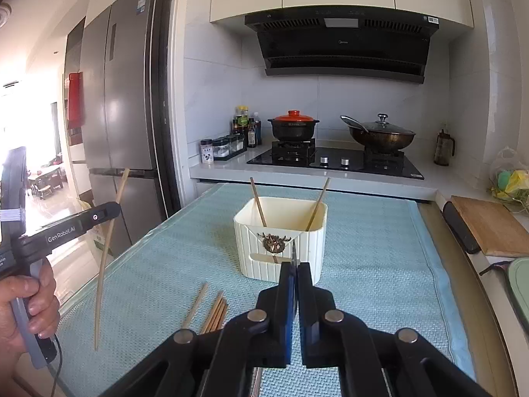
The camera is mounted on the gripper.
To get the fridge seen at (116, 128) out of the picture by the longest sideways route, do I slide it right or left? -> right
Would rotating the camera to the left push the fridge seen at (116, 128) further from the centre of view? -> no
